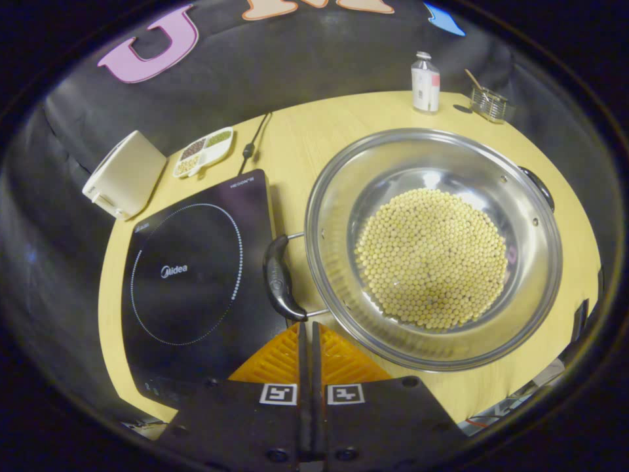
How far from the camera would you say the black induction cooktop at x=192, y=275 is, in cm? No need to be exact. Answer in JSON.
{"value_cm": 20}
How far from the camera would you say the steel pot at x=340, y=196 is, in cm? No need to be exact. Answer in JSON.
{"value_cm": 22}
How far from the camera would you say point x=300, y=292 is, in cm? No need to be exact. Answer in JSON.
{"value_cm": 23}
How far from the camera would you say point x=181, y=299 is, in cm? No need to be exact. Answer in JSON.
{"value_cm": 19}
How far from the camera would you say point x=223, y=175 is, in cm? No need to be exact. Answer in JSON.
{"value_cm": 36}
